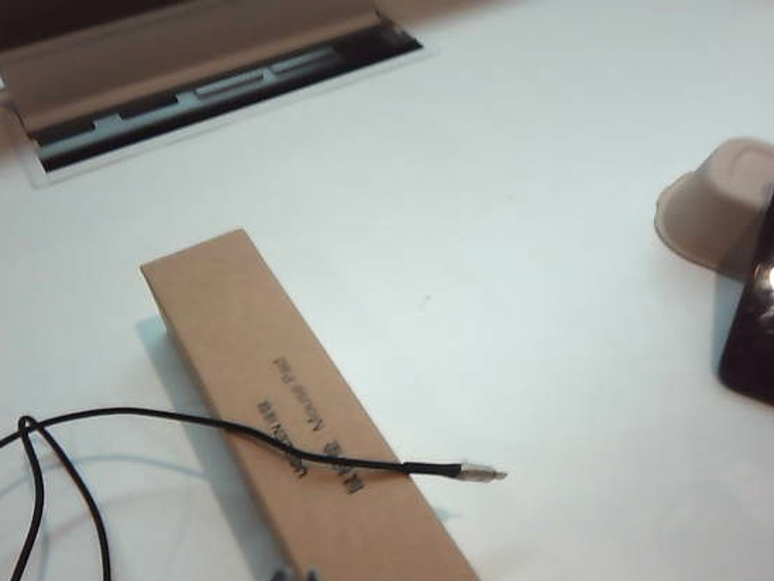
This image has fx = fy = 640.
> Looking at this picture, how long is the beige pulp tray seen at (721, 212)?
Approximately 98 mm.
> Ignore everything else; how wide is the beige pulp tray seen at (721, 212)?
Approximately 65 mm.
